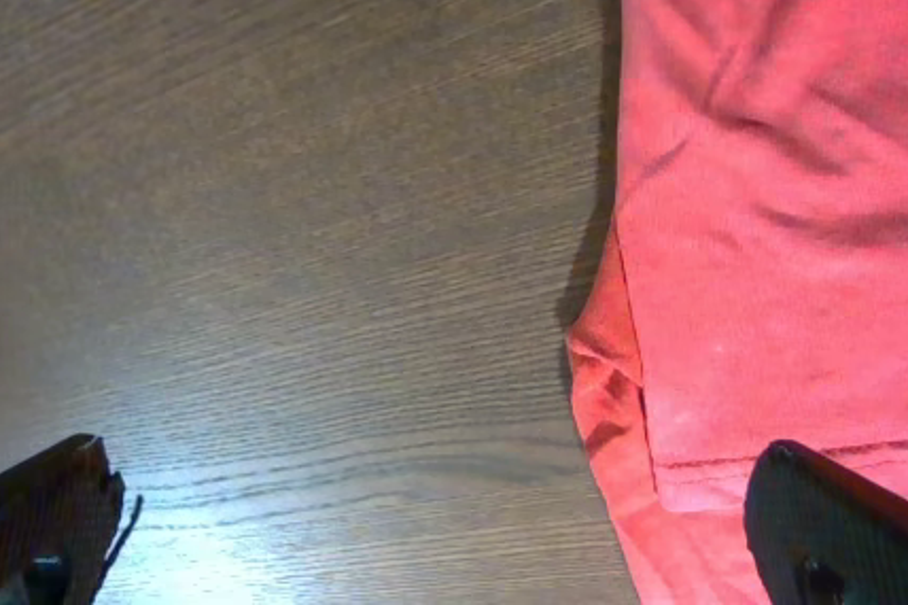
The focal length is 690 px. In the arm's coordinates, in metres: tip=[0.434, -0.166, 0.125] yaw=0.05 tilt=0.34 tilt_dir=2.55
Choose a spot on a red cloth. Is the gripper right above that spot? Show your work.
Red cloth: pixel (853, 294)
Spot straight below the gripper: (545, 239)
Gap right in the picture ~ 0.088 m
Gap up in the picture ~ -0.007 m
Picture right, in the arm's axes = (cos(yaw), sin(yaw)) = (cos(0.05), sin(0.05)) = (0.999, 0.050)
Picture up, in the arm's axes = (-sin(yaw), cos(yaw)) = (-0.050, 0.999)
Move = gap right * picture right + gap up * picture up = 0.088 * (0.999, 0.050) + (-0.007) * (-0.050, 0.999) = (0.088, -0.003) m
Goal = tip + move = (0.434, -0.166) + (0.088, -0.003) = (0.522, -0.169) m
Distance to move = sqrt(0.088**2 + (-0.003)**2) = 0.088 m
Lined up (within 0.02 m)? 0.088 >= 0.02, so no
